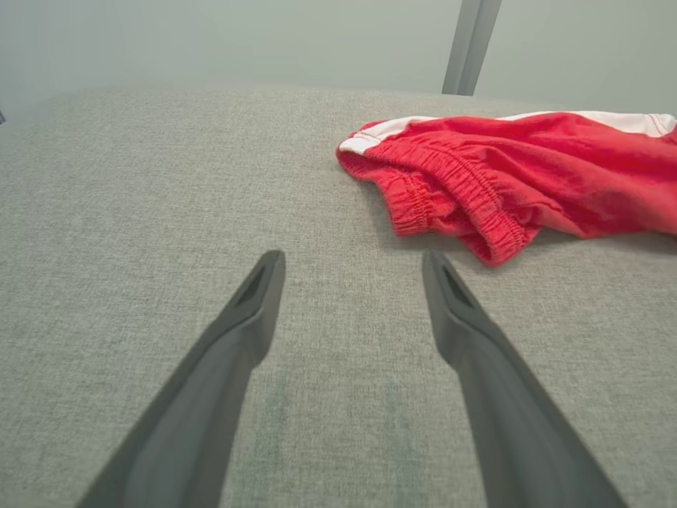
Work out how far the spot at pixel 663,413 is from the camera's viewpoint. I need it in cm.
I'd estimate 14.5 centimetres.
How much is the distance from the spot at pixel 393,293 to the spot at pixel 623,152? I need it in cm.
approx 18.2 centimetres
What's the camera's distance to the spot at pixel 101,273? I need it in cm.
The depth is 18.5 centimetres.
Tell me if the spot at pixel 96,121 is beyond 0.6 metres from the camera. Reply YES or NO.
NO
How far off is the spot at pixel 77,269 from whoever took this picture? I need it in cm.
Maybe 18.6 centimetres.
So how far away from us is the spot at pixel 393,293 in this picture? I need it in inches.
Depth: 7.1 inches.
